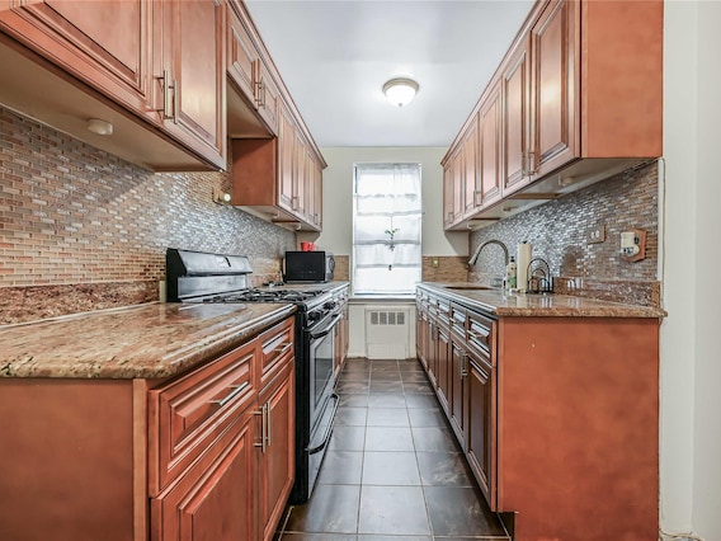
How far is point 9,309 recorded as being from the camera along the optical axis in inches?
41.0

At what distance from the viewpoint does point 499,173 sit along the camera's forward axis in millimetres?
2326

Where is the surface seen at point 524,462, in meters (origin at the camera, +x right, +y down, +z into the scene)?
(0.66, 0.78, 1.46)

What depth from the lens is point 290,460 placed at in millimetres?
1596

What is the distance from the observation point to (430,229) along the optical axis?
4.44m

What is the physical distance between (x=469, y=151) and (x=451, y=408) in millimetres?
2082

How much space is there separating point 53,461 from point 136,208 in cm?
120

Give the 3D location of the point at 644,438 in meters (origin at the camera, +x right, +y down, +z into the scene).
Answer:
(1.12, 0.66, 1.43)

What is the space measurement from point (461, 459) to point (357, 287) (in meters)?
2.68

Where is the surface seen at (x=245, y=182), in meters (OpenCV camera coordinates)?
(-0.79, -0.61, 2.52)

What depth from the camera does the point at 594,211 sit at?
1876 millimetres

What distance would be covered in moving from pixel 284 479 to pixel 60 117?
1513 millimetres

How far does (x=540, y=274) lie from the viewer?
8.21ft

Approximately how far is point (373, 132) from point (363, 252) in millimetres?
1394

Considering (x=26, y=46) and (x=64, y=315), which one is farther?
(x=64, y=315)

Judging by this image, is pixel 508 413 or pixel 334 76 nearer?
pixel 508 413

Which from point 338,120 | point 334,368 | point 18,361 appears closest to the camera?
point 18,361

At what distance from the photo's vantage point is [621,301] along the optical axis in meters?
1.65

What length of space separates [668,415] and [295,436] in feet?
5.08

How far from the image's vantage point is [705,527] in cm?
140

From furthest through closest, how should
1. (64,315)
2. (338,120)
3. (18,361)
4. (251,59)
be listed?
(338,120)
(251,59)
(64,315)
(18,361)

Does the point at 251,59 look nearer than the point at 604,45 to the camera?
No

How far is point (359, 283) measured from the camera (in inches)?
178
